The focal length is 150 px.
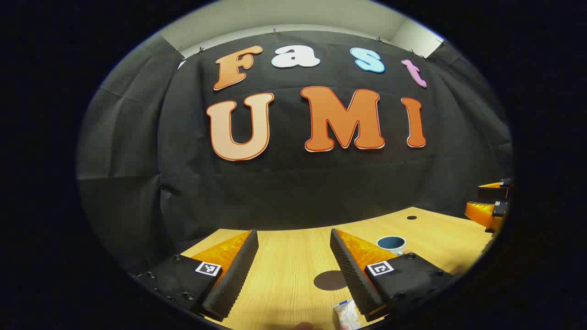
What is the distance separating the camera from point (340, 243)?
0.105 meters

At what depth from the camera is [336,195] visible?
0.664 m

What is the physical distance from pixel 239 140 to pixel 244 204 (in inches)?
13.78

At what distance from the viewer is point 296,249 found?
415mm

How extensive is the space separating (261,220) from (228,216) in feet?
0.588

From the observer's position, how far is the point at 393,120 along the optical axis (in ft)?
2.103

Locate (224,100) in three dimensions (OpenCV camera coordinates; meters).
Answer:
(-0.363, -0.394, 0.631)

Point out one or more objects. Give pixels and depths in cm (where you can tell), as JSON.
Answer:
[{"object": "cup", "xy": [391, 243]}, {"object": "bench", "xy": [293, 256], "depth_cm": 36.3}, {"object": "coaster", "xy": [331, 280]}]

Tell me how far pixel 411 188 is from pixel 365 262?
898 millimetres

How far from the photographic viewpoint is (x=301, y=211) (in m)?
0.663

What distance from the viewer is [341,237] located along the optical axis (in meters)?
0.115

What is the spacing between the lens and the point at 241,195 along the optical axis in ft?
2.151

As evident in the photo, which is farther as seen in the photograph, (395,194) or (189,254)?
(395,194)

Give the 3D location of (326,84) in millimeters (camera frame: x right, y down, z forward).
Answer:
(169, -479, 625)

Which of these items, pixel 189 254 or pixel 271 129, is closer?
pixel 189 254

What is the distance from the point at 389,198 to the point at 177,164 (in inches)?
44.72

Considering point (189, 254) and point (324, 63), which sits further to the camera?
point (324, 63)

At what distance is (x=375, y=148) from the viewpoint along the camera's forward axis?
65.2 centimetres
